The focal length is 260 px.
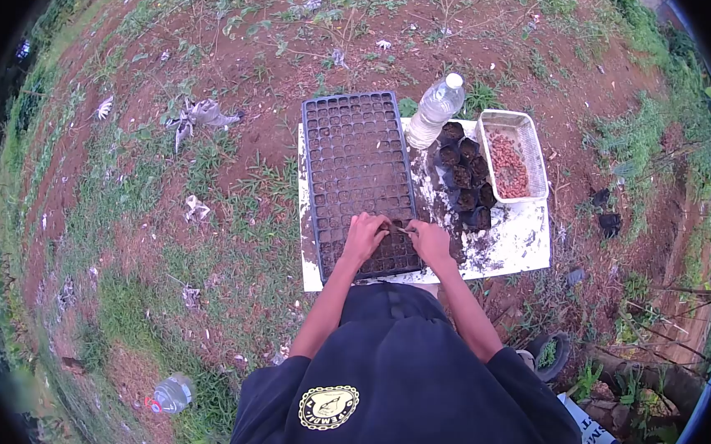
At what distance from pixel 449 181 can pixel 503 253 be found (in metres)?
0.29

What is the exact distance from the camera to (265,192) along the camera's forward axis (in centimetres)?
144.5

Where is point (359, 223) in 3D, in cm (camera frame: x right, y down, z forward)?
(0.9, 0.3, 60.0)

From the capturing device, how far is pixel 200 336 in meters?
1.42

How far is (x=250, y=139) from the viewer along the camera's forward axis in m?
1.45

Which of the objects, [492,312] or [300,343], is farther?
[492,312]

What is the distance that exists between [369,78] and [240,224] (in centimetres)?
121.1

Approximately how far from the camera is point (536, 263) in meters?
0.70

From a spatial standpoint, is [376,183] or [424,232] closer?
[424,232]

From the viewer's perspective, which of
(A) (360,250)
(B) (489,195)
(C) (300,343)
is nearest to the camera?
(C) (300,343)

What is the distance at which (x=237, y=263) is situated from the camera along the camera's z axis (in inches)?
55.56

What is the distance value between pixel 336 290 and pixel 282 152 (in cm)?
116.4

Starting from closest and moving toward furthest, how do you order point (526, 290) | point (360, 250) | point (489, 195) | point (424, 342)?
point (424, 342)
point (360, 250)
point (489, 195)
point (526, 290)

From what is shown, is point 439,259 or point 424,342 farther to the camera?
point 439,259

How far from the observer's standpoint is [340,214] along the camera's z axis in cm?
66.7

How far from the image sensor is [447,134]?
67.2 cm

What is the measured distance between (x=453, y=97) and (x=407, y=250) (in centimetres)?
39.7

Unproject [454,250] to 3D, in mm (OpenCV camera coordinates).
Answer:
(290, 81, 701)

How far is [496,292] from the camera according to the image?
132.0 cm

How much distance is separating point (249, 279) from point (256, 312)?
0.22m

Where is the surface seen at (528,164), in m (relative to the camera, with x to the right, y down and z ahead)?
(0.577, -0.198, 0.695)

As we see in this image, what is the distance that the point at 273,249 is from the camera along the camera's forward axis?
1.42m

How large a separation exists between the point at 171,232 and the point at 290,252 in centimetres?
98.9
